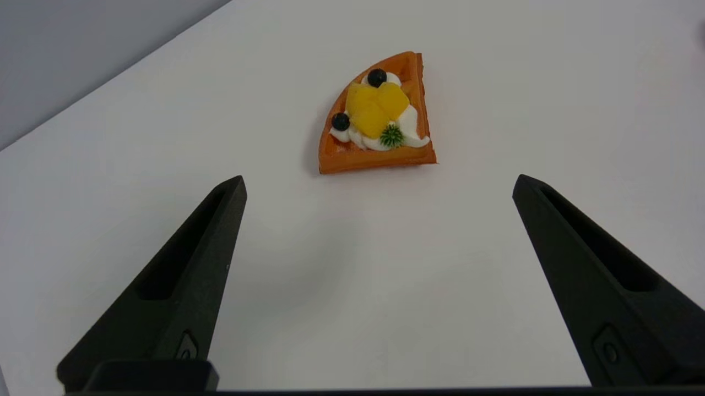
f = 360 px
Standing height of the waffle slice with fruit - 54mm
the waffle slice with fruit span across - 69mm
